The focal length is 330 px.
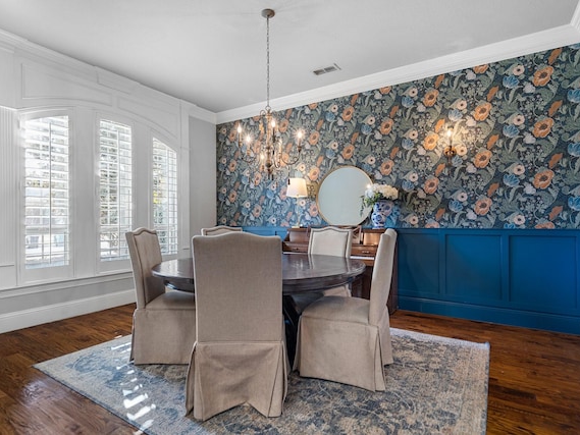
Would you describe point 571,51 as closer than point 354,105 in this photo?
Yes

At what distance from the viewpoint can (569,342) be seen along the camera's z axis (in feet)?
9.25

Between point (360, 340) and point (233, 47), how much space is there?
2.99 m

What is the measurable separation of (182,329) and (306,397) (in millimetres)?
999

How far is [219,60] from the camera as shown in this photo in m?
3.68

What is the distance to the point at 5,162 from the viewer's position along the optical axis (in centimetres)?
317

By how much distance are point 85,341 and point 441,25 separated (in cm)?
424

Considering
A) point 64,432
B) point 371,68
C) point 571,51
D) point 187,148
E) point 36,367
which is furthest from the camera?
point 187,148

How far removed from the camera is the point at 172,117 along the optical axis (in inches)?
190

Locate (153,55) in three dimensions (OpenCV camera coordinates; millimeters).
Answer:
(-1450, -1721, 3564)

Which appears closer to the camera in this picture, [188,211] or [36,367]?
[36,367]

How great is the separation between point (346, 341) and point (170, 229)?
3.50 meters

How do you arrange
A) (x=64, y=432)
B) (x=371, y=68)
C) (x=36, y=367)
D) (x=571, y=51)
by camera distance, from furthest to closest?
(x=371, y=68)
(x=571, y=51)
(x=36, y=367)
(x=64, y=432)

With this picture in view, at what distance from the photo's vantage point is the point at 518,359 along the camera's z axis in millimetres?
2498

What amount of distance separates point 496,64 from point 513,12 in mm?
627

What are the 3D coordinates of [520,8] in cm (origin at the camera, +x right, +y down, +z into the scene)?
(191, -173, 277)

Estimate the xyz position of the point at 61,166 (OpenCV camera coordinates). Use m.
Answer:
(-2.43, -0.54, 3.58)

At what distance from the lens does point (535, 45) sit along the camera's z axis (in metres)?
3.18

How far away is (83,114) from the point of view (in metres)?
3.78

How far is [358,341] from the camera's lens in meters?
2.04

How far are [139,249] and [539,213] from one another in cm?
358

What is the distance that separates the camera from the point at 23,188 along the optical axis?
130 inches

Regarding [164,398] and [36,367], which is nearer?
[164,398]
